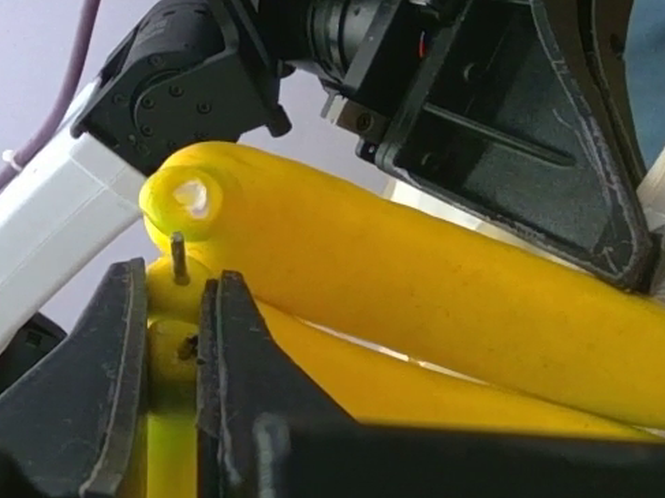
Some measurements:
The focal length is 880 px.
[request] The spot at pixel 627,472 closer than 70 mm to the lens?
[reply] Yep
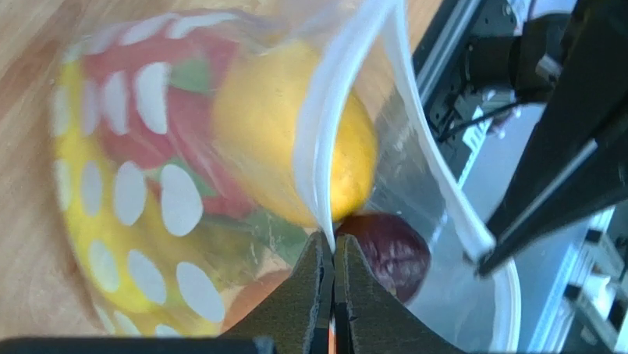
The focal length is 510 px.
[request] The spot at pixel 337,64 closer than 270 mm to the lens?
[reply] Yep
